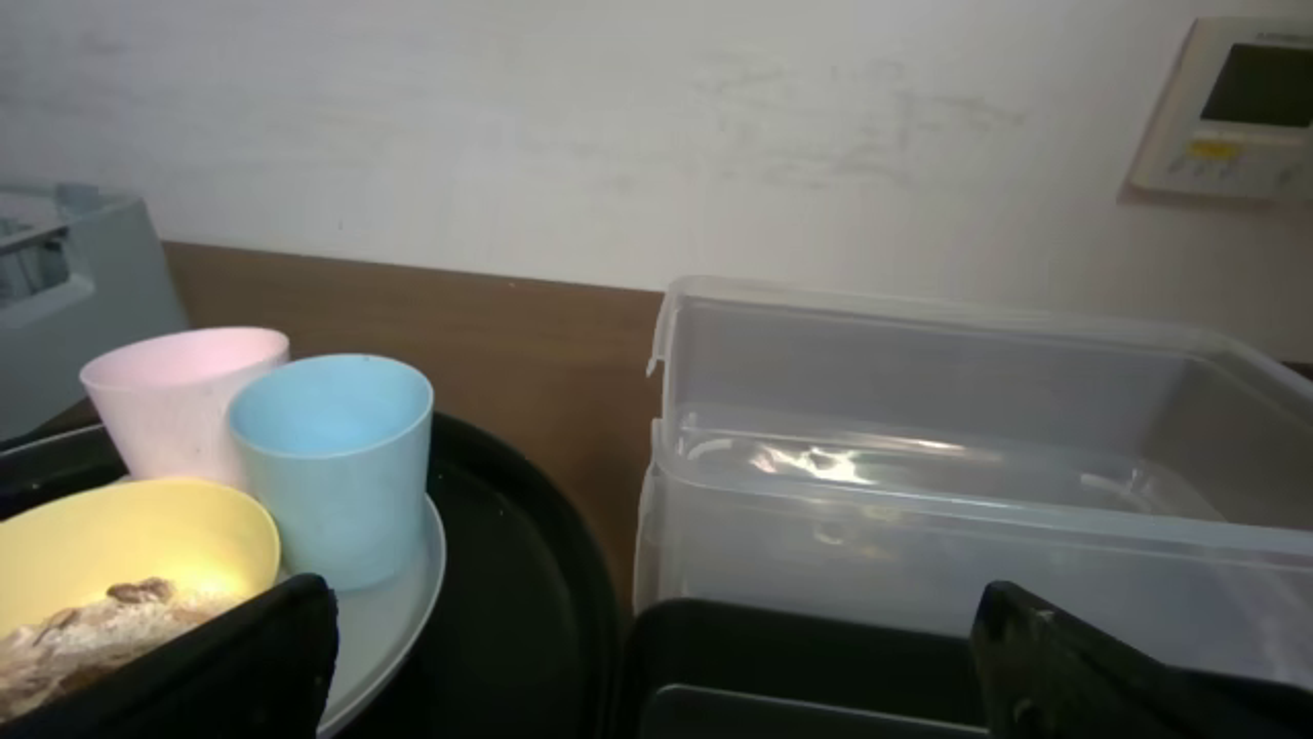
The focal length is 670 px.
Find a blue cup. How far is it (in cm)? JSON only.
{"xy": [331, 419], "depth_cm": 29.6}
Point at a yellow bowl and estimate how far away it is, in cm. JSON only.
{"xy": [185, 532], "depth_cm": 27.1}
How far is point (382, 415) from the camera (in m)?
0.303
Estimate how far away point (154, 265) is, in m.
0.460
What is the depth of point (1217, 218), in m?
0.540
